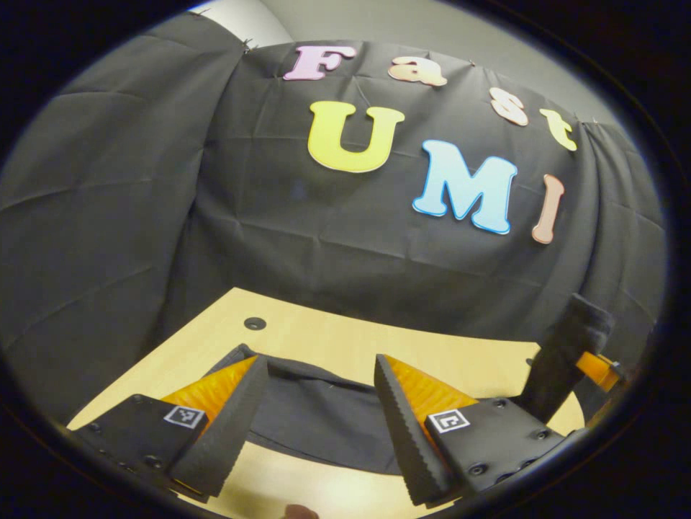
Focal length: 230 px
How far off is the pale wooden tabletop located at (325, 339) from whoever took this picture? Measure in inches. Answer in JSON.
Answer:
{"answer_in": 22.6}
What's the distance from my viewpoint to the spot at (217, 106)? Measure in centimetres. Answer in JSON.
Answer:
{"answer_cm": 81.8}
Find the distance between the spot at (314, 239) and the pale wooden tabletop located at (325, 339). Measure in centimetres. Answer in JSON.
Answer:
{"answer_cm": 45.8}
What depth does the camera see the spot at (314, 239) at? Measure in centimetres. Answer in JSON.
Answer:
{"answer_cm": 88.5}
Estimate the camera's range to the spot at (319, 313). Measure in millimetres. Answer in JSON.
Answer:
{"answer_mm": 715}
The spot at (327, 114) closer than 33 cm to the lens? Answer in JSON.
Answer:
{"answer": false}
